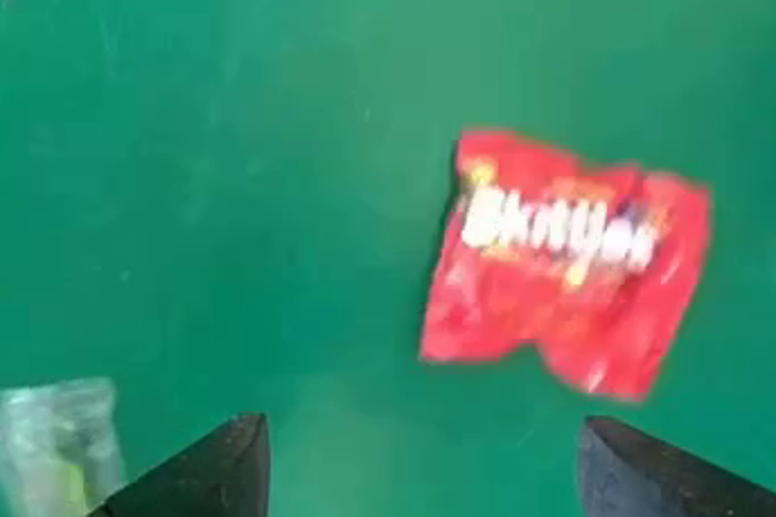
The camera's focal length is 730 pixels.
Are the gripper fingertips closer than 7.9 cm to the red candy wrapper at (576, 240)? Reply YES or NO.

NO

